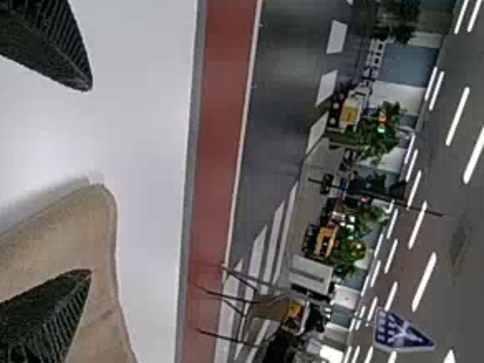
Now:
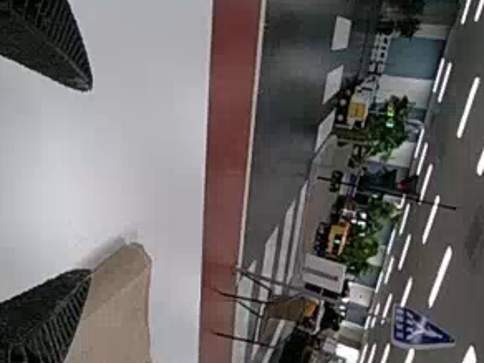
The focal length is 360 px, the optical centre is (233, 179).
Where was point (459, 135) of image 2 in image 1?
[448, 143]
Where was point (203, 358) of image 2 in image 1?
[186, 356]
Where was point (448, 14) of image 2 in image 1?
[442, 23]
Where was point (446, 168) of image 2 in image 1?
[434, 174]
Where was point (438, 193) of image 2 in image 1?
[425, 199]
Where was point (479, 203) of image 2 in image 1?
[465, 210]
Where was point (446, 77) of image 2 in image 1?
[438, 85]
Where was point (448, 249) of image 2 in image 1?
[433, 255]
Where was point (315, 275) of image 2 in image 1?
[302, 277]
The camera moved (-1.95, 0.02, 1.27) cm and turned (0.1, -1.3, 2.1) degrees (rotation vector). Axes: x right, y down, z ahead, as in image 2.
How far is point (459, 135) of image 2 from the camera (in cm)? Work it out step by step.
Match in image 1: (448, 143)
Lens distortion: small
Corrected for the turn = (448, 143) rotated by (-0.1, 1.3, -2.1) degrees = (458, 135)
Disparity in x = 458 - 459 = -1 px, too small to triangulate
Depth by eye: about 798.9 cm
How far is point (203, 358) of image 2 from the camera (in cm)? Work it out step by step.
Match in image 1: (186, 356)
Lens distortion: small
Corrected for the turn = (186, 356) rotated by (-0.1, 1.3, -2.1) degrees = (201, 358)
Disparity in x = 201 - 203 = -2 px, too small to triangulate
Depth by eye: about 350.0 cm
